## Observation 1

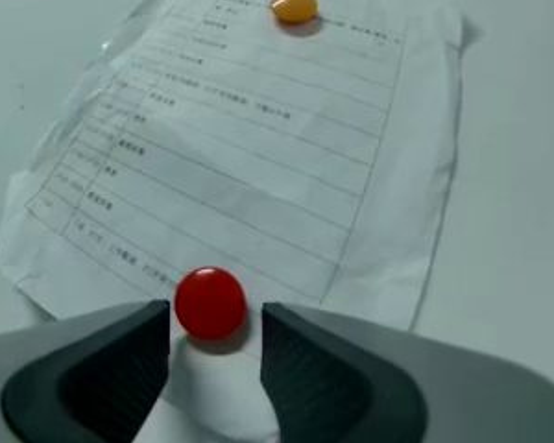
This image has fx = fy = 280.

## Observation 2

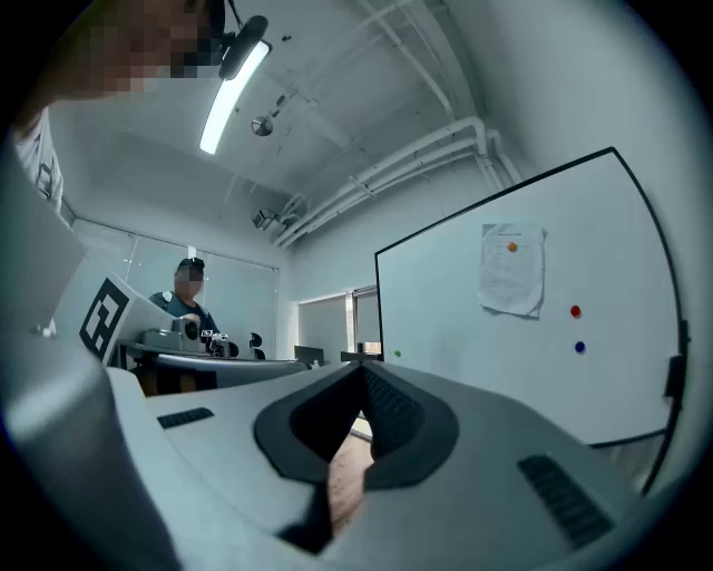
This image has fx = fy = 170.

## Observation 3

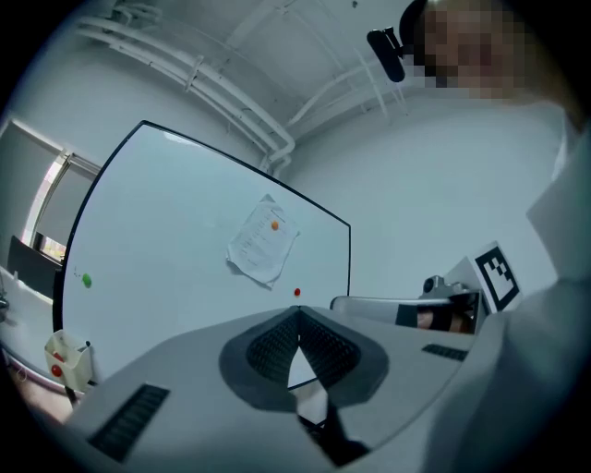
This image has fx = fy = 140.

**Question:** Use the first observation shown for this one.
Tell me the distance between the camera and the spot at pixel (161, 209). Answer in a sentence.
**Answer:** From the look of it, the spot at pixel (161, 209) is 12.2 centimetres from the camera.

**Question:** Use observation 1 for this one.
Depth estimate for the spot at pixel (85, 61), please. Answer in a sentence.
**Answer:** The spot at pixel (85, 61) sits 14.0 centimetres from the camera.

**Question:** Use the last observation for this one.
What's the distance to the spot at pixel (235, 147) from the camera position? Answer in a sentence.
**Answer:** The camera is separated from the spot at pixel (235, 147) by 138.3 centimetres.

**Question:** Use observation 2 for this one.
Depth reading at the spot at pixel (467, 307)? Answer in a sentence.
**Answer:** The spot at pixel (467, 307) is at a depth of 54.2 centimetres.

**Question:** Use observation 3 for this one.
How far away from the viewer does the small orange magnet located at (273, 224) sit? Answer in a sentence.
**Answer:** The small orange magnet located at (273, 224) has a depth from the camera of 53.9 centimetres.

